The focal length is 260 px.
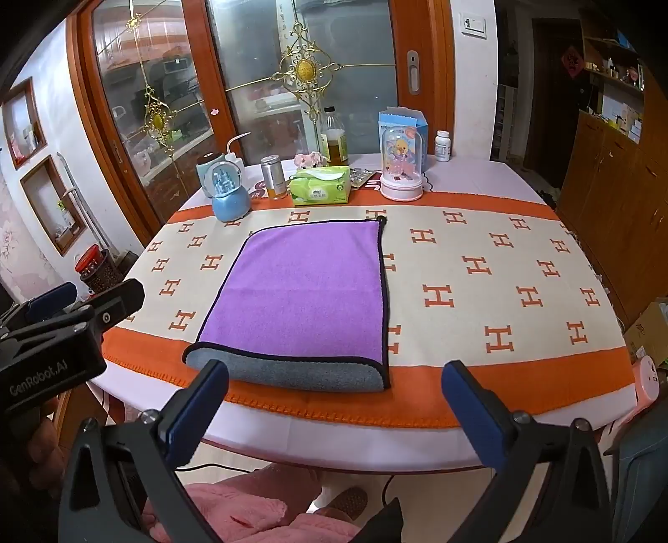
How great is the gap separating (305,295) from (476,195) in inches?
20.33

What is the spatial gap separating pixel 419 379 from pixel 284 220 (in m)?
0.442

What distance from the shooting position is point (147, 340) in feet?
1.252

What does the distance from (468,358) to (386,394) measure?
12.3 centimetres

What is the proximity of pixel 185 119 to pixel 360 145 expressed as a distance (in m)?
0.760

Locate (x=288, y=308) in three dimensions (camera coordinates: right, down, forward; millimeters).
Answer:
(-72, 34, 390)

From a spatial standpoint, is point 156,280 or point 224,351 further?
point 156,280

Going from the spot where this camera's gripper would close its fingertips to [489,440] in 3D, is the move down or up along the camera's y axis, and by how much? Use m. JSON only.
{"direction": "down", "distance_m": 0.018}

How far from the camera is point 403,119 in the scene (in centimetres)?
55.1

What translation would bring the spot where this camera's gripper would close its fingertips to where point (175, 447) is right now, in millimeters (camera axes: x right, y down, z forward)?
(-56, 19, -67)

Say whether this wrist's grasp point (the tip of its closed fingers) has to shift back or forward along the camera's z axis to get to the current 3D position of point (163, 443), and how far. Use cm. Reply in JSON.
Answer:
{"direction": "back", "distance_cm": 6.9}

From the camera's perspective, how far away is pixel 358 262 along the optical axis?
43.7 cm

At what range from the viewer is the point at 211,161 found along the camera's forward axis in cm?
64.6

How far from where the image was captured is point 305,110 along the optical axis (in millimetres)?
749

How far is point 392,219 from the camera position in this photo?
0.522 meters

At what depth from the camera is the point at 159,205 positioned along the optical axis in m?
1.153

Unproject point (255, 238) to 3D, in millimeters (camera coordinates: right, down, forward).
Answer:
(-170, -103, 523)

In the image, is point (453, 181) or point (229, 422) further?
point (453, 181)

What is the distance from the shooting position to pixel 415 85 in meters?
0.620

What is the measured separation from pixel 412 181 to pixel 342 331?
401mm

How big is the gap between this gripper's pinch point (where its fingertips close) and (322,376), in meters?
0.185

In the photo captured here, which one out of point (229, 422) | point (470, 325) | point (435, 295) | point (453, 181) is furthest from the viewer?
point (453, 181)

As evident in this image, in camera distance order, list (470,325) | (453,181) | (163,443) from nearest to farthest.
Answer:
1. (163,443)
2. (470,325)
3. (453,181)

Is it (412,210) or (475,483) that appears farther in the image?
(475,483)

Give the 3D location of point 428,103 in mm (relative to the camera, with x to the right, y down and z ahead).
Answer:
(314, -618, 656)

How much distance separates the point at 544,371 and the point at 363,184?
0.593 metres

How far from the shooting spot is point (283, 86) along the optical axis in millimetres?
679
